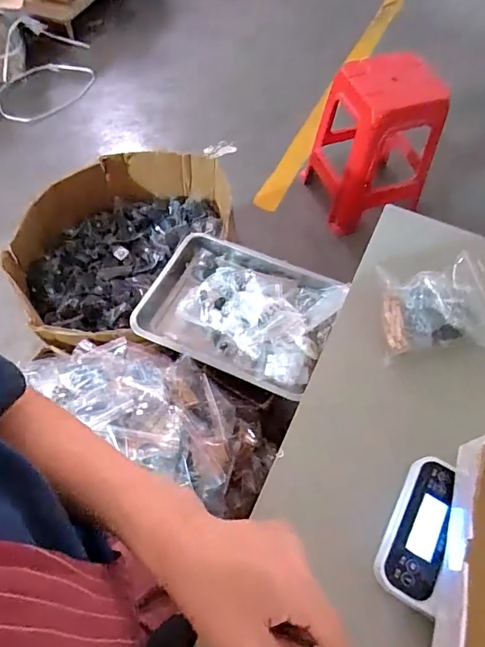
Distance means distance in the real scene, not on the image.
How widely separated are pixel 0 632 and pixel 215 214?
119.3 centimetres

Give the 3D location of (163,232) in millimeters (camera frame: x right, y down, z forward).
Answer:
(-237, -272, 1294)

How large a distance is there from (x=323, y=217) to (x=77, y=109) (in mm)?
1439

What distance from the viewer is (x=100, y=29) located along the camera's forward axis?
2.393 metres

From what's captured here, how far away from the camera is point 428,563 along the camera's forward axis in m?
0.429

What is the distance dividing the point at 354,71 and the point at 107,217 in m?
1.009

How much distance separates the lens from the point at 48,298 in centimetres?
113.1

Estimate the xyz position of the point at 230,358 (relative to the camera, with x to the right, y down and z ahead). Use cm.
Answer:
(-2.4, 6.9, 86.1)

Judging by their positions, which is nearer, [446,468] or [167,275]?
[446,468]

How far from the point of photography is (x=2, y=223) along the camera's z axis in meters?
2.017

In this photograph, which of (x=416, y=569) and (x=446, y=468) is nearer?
(x=416, y=569)

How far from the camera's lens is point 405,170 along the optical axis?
163.2 cm

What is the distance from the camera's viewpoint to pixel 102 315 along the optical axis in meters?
1.140

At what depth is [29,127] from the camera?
91.82 inches

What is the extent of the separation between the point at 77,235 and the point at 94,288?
8.49 inches

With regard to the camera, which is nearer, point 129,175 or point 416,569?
point 416,569

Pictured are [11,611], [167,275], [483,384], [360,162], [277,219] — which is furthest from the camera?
[277,219]

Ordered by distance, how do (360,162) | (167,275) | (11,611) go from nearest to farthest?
1. (11,611)
2. (167,275)
3. (360,162)

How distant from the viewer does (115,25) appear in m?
2.367

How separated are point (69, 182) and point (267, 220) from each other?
879 mm

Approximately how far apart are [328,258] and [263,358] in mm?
1046

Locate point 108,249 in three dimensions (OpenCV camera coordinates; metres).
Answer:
(-0.389, -0.214, 1.254)

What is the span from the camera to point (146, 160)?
123.4 cm
